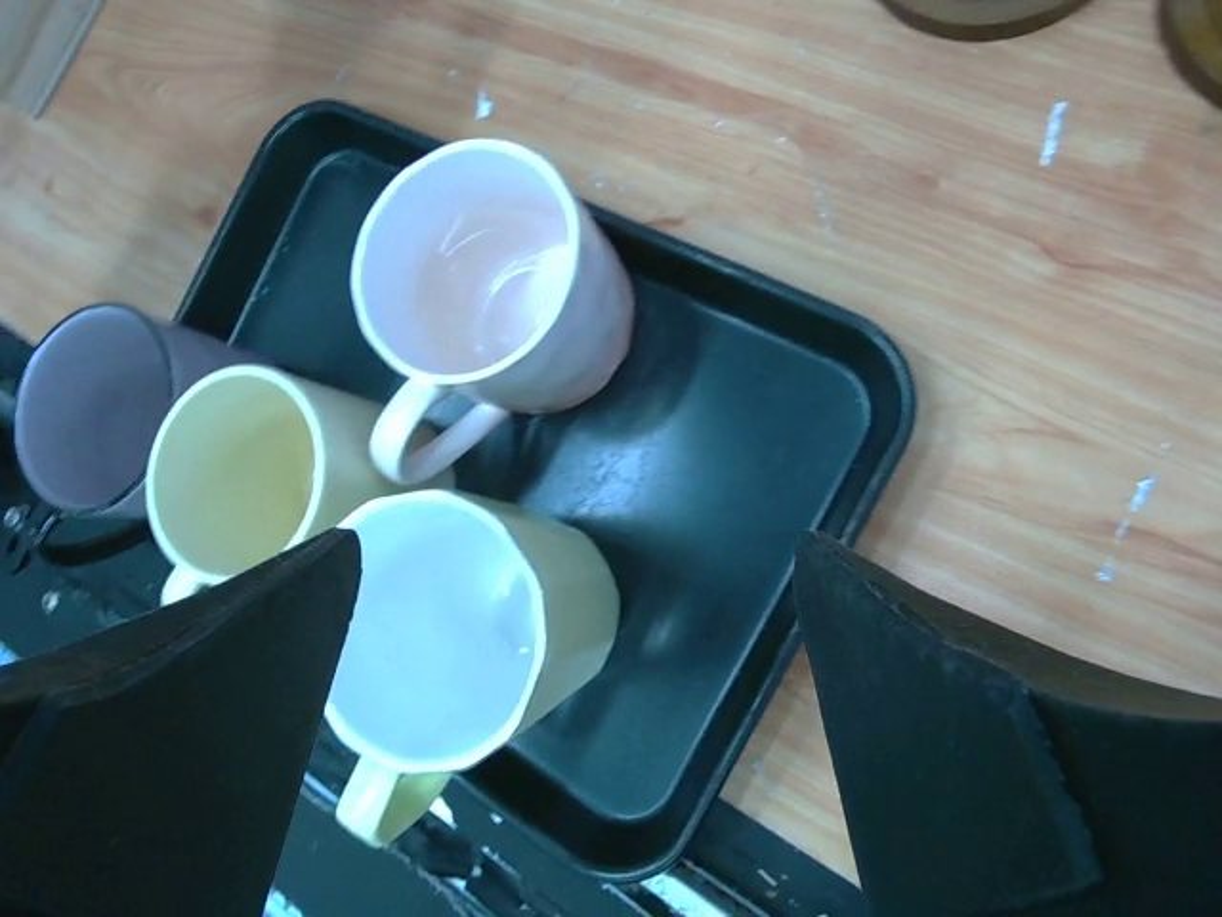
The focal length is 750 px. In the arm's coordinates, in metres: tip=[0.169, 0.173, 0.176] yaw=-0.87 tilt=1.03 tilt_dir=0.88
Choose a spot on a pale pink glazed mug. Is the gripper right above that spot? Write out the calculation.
Pale pink glazed mug: at (489, 287)
Where the gripper would land: (704, 553)
Offset right in the picture ≈ -0.085 m
Offset up in the picture ≈ 0.111 m
Picture right, in the arm's axes = (cos(yaw), sin(yaw)) = (cos(-0.87), sin(-0.87)) = (0.645, -0.764)
Picture up, in the arm's axes = (-sin(yaw), cos(yaw)) = (0.764, 0.645)
Move = offset right · picture right + offset up · picture up = -0.085 · (0.645, -0.764) + 0.111 · (0.764, 0.645) = (0.030, 0.137) m
New position = tip + move = (0.169, 0.173) + (0.030, 0.137) = (0.199, 0.310) m
Distance to move = √(0.030² + 0.137²) = 0.140 m
Lined up (within 0.02 m)? 0.140 ≥ 0.02, so no
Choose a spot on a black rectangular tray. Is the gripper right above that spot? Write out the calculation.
Black rectangular tray: at (753, 419)
Where the gripper would land: (704, 553)
Offset right in the picture ≈ 0.021 m
Offset up in the picture ≈ 0.054 m
Picture right, in the arm's axes = (cos(yaw), sin(yaw)) = (cos(-0.87), sin(-0.87)) = (0.645, -0.764)
Picture up, in the arm's axes = (-sin(yaw), cos(yaw)) = (0.764, 0.645)
Move = offset right · picture right + offset up · picture up = 0.021 · (0.645, -0.764) + 0.054 · (0.764, 0.645) = (0.055, 0.019) m
New position = tip + move = (0.169, 0.173) + (0.055, 0.019) = (0.224, 0.192) m
Distance to move = √(0.055² + 0.019²) = 0.058 m
Lined up (within 0.02 m)? 0.058 ≥ 0.02, so no
